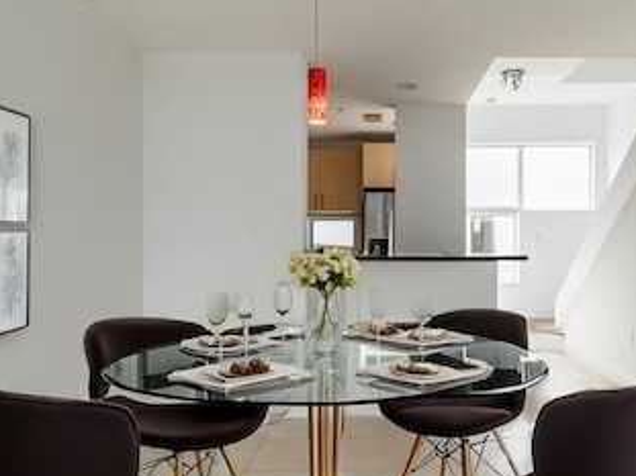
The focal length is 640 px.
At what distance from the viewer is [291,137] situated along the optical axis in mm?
4340

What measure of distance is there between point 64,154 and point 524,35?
2.78 m

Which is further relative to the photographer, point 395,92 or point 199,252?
point 395,92

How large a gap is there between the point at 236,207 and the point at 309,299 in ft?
7.23

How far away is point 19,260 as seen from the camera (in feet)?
9.81

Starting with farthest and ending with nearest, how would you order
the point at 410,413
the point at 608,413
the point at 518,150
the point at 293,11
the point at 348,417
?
1. the point at 518,150
2. the point at 348,417
3. the point at 293,11
4. the point at 410,413
5. the point at 608,413

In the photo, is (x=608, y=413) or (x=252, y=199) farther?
(x=252, y=199)

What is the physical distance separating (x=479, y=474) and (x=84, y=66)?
3.05m

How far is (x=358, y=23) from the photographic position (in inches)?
149

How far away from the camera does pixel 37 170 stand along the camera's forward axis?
3.26 meters

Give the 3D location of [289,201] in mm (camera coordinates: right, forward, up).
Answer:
(-180, 4331, 244)

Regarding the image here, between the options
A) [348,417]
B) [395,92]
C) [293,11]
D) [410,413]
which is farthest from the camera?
[395,92]

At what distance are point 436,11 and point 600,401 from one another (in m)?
2.71

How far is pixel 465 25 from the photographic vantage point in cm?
378

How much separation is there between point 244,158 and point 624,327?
3147mm

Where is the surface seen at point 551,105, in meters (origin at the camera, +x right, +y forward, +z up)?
(3.01, 8.12, 1.70)

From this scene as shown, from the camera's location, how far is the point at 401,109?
20.0 ft

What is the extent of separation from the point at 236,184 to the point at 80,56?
1.24 m

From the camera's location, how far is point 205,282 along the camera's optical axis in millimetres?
4396

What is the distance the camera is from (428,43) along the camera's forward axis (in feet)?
13.6

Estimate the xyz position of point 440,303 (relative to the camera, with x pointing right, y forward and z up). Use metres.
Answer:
(0.85, 4.35, -0.45)

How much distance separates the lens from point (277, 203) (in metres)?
4.34
